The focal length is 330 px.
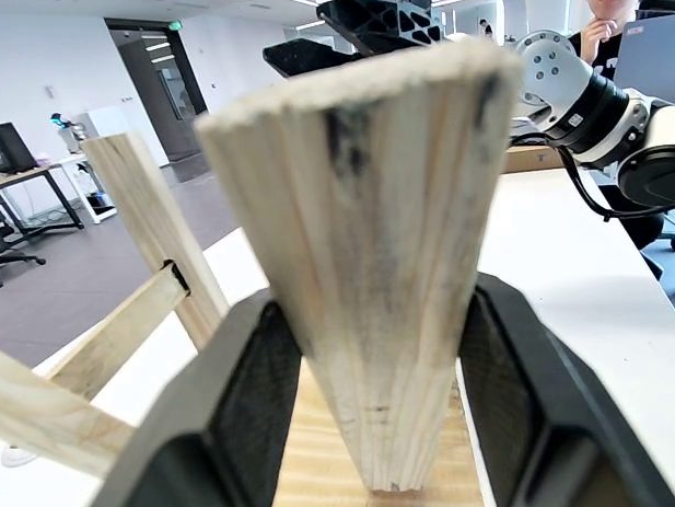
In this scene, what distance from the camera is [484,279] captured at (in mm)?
74

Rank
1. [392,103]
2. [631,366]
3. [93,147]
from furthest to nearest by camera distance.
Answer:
1. [631,366]
2. [93,147]
3. [392,103]

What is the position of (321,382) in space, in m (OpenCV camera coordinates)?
(-0.004, 0.036, 0.090)

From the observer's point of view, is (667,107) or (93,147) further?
(667,107)

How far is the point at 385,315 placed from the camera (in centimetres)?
7.1

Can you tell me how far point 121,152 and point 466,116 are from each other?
18.6 cm

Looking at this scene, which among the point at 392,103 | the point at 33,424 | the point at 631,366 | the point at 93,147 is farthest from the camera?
the point at 631,366

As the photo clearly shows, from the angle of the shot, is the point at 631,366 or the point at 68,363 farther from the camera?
the point at 631,366

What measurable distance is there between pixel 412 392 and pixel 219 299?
16.9cm

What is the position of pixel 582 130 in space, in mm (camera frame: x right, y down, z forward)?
(210, -105, 276)

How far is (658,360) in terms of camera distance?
0.249 m

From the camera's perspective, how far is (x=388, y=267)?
2.51 inches

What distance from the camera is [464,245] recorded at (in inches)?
2.46

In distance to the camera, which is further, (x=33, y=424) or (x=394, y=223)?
(x=33, y=424)

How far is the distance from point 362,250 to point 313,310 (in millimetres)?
20

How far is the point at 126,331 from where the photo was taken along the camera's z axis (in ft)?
0.571

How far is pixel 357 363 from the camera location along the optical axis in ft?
0.266

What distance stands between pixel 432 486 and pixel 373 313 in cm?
10.5

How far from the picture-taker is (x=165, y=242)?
0.204 meters

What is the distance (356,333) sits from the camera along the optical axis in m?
0.075

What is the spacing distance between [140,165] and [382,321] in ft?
0.560

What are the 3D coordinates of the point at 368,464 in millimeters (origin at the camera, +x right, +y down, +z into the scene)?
(11, 77, 116)

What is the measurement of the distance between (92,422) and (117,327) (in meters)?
0.043
